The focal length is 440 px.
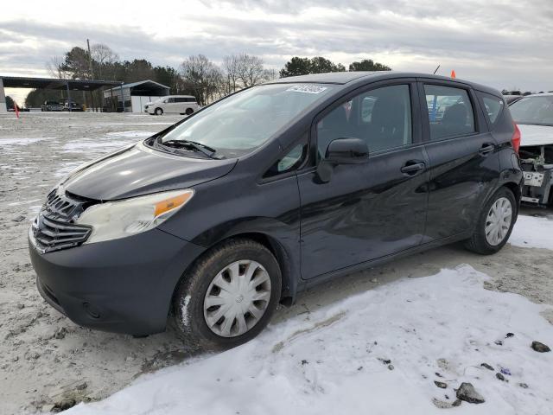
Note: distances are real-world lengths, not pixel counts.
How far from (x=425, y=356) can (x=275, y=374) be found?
920 millimetres

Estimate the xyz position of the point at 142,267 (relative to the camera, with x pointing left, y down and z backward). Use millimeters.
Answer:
(714, 319, -2361)

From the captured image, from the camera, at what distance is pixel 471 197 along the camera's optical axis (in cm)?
401

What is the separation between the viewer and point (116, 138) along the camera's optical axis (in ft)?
49.0

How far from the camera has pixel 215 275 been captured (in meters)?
2.56

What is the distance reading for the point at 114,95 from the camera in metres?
57.3

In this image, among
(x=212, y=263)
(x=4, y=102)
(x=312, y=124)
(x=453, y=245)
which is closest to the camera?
(x=212, y=263)

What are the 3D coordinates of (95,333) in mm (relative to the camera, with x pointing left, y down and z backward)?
(1190, 826, -2922)

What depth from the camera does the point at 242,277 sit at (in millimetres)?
2678

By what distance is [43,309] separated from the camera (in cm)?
321

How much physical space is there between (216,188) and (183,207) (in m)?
0.23

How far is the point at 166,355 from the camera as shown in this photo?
2.72m

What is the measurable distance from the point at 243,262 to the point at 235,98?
1.81 m

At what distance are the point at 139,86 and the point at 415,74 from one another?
185 feet

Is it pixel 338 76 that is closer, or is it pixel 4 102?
pixel 338 76

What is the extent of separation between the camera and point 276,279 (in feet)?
9.26

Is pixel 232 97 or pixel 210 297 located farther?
pixel 232 97

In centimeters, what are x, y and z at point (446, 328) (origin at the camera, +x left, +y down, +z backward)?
(-114, 81, -298)

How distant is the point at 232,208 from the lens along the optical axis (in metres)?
2.58

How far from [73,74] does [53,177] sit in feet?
260

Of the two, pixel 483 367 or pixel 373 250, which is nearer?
pixel 483 367

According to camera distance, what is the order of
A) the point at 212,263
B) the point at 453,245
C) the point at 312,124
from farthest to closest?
the point at 453,245, the point at 312,124, the point at 212,263

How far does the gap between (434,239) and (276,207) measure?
1.74 meters
